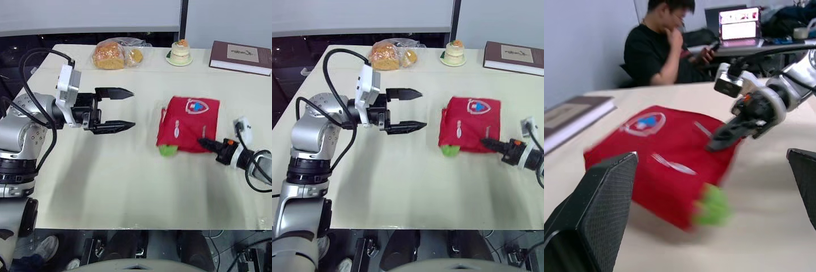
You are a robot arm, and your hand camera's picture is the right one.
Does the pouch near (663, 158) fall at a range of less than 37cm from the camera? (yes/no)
Yes

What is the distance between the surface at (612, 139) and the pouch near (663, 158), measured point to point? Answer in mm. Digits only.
83

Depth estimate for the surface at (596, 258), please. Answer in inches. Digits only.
2.5

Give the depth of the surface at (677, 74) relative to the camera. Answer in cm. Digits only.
102.3

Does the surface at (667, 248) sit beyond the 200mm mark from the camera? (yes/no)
Yes

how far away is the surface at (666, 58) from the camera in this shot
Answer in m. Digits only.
1.026

